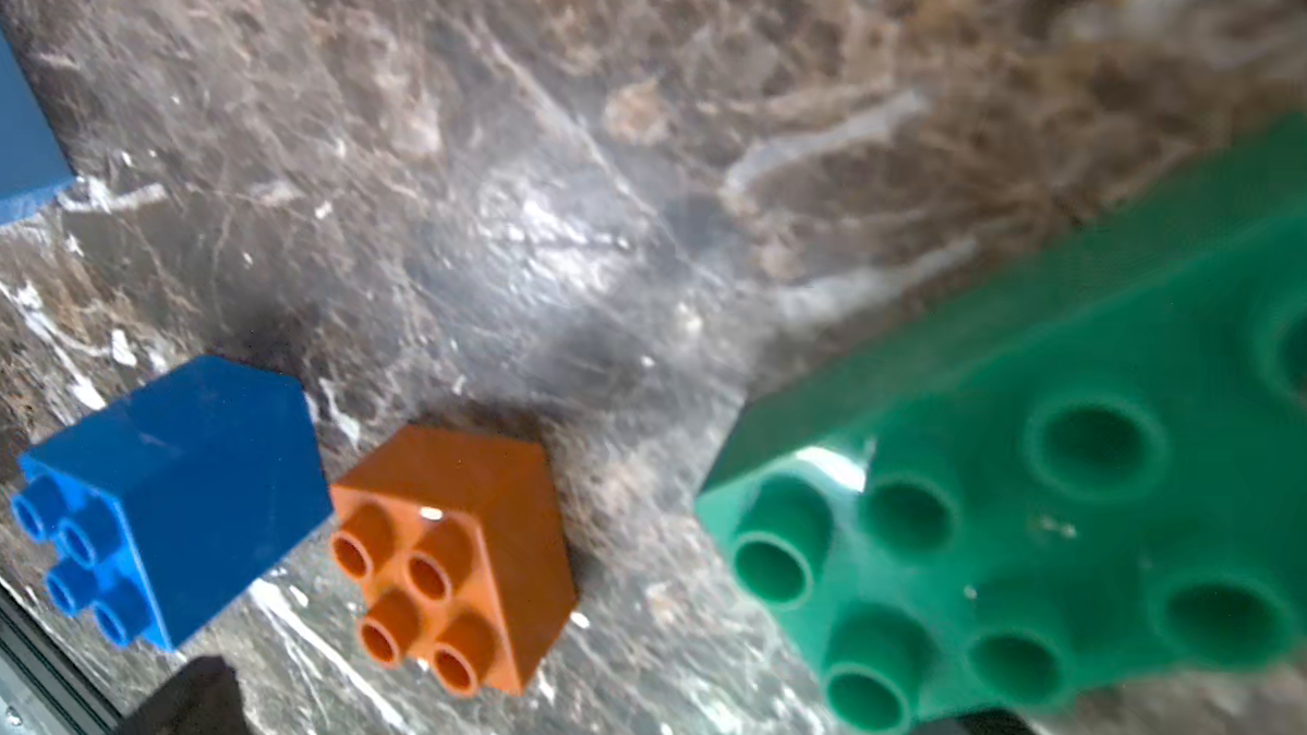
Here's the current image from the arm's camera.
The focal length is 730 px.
Measured across, the orange square comes to 3.9 cm.
The image puts the green oblong brick at a depth of 5.6 cm.
Taking depth into account, the green oblong brick at column 1166, row 441 and the orange square at column 451, row 558 are 8.6 cm apart.
From the lens, the orange square is about 10.7 cm away.
